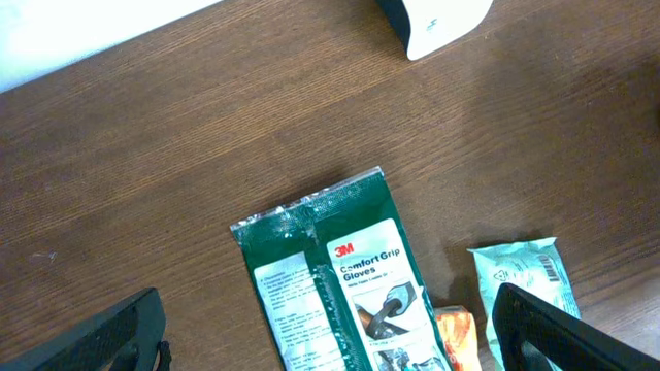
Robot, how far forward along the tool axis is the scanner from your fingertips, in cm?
approx. 24.4 centimetres
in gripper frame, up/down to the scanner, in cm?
up: 7.4 centimetres
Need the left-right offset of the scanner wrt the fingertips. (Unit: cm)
right: 8.7 centimetres
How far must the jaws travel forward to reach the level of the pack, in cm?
approx. 14.2 centimetres
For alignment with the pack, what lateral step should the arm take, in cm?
right: 0.9 centimetres
